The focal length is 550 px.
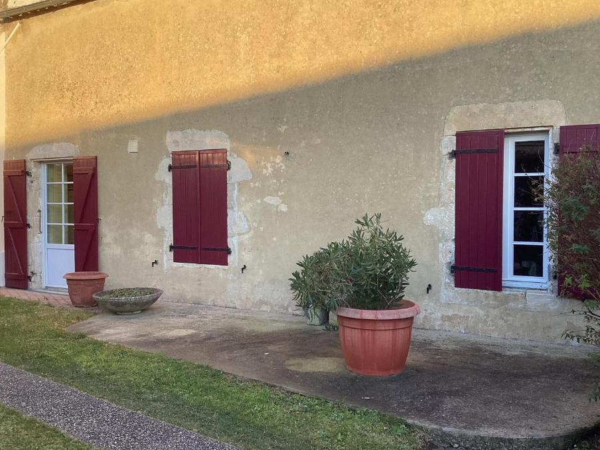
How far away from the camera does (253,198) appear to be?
22.3 feet

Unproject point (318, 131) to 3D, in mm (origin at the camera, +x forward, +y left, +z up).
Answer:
(6272, -207, 1057)

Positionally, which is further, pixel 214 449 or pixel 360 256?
pixel 360 256

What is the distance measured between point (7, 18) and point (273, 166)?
5.58 metres

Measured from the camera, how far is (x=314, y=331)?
227 inches

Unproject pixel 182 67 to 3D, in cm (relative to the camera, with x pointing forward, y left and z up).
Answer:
(727, 153, 207)

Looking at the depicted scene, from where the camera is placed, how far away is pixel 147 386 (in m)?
4.07

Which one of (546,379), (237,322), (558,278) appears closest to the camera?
(546,379)

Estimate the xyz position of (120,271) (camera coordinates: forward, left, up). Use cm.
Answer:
(793, 255, -66)

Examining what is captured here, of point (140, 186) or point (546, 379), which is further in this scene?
point (140, 186)

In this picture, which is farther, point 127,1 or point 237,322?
point 127,1

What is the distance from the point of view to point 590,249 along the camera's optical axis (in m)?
3.00

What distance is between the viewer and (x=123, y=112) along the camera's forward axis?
7.81 m

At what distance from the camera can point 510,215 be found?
17.7 ft

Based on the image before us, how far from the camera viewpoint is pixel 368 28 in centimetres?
592

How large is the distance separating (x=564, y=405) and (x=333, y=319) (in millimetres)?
2972

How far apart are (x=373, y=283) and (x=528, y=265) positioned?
2.10 m

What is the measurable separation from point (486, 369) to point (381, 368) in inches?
34.7

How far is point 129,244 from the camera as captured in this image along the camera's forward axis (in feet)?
25.6

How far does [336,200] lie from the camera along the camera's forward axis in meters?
6.17

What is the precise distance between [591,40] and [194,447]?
4.66m

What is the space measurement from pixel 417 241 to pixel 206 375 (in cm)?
258

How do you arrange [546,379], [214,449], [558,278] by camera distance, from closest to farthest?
[214,449] < [546,379] < [558,278]
